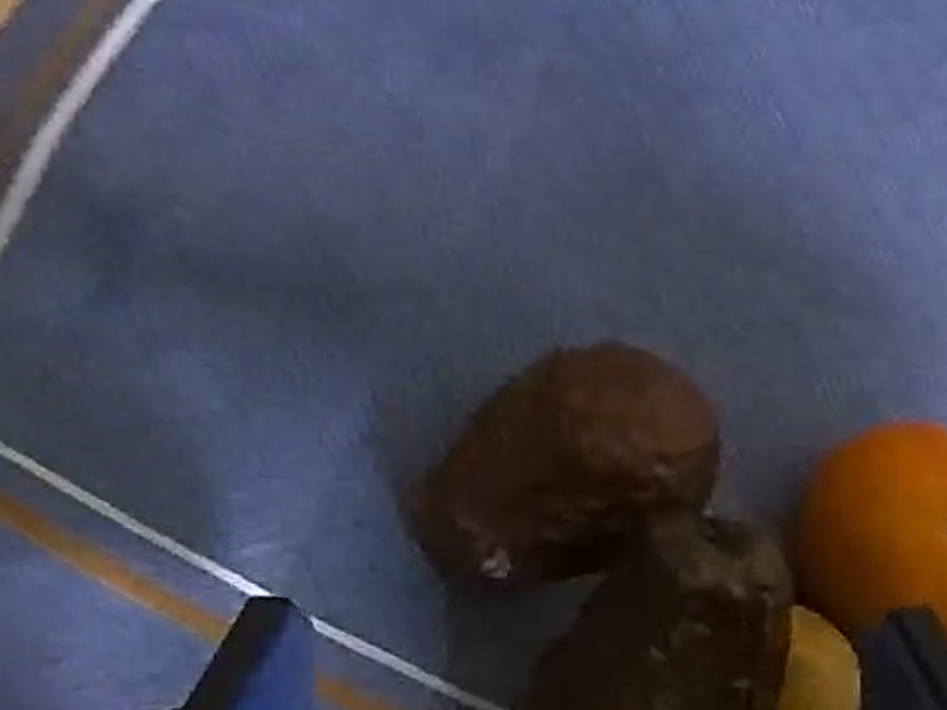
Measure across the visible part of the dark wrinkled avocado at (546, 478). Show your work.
True span ≈ 4.5 cm
Endpoints: (427, 553), (696, 386)
Span in the image = √((696 − 427)² + (553 − 386)²) = 317 px
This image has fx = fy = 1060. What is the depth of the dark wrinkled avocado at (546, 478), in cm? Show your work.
Distance = focal length × true span / span in the image = 1060 × 4.5 / 317 = 15.0 cm
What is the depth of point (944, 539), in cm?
15.7
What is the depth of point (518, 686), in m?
0.15
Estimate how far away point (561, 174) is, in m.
0.19
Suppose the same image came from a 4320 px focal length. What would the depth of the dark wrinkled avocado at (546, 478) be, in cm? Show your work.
Distance = focal length × true span / span in the image = 4320 × 4.5 / 317 = 61.3 cm
